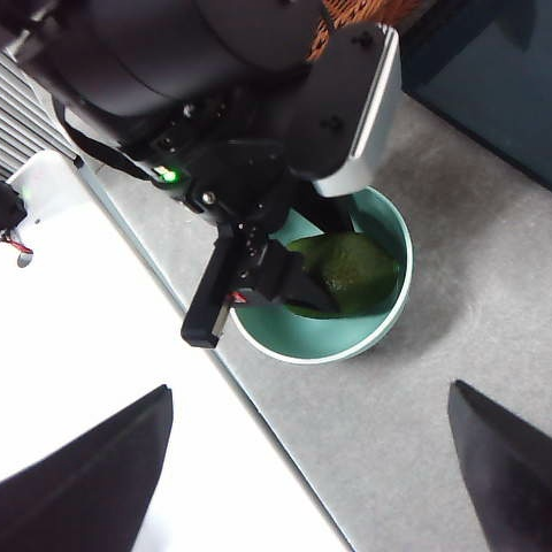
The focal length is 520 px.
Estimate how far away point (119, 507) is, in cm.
9.5
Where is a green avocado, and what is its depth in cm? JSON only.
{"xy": [345, 261], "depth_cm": 30.4}
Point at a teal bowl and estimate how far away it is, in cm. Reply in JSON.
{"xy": [292, 338], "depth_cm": 33.8}
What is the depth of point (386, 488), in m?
0.311
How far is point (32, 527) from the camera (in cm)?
7.1
